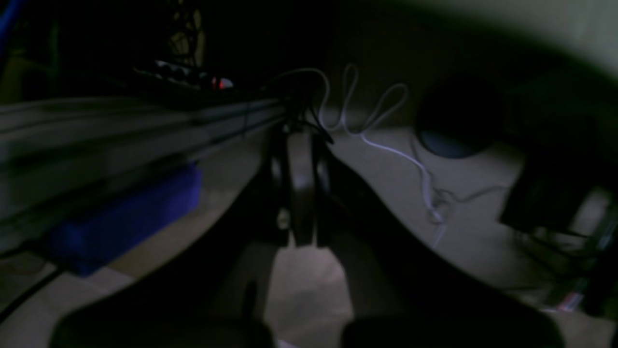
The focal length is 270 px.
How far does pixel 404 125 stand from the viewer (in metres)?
0.435

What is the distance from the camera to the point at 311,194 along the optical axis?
9.4cm

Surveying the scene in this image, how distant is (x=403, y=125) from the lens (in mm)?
435
